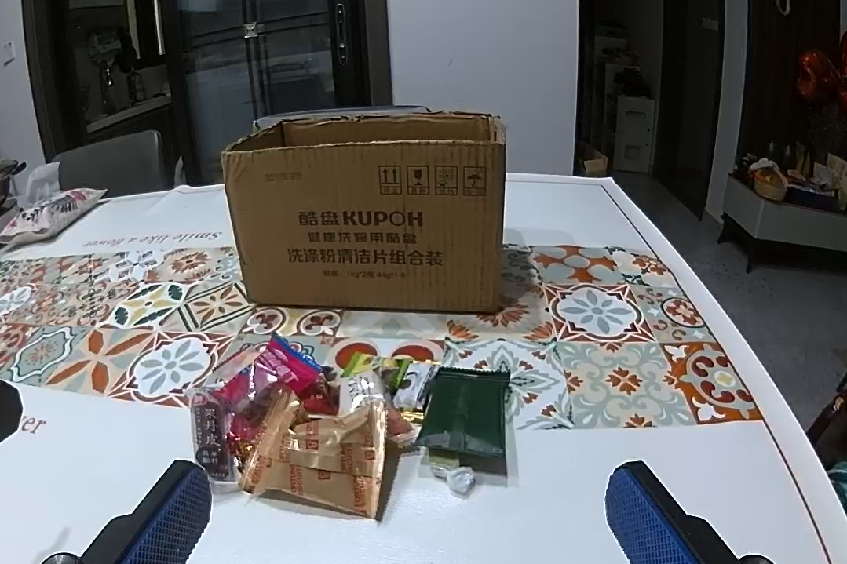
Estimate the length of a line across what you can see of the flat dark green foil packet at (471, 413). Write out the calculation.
True span ≈ 5.0 cm
Edges: (425, 410), (504, 416)
Span in pixels = √((504 − 425)² + (416 − 410)²) = 79 px
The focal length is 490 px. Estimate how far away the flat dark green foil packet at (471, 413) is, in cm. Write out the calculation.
Distance = focal length × true span ÷ span in pixels = 490 × 5.0 ÷ 79 = 31.0 cm
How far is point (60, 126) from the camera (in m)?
1.610
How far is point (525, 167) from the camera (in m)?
1.517
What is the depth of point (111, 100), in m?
2.534
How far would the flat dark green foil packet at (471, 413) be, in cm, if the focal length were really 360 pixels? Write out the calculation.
Distance = focal length × true span ÷ span in pixels = 360 × 5.0 ÷ 79 = 22.8 cm
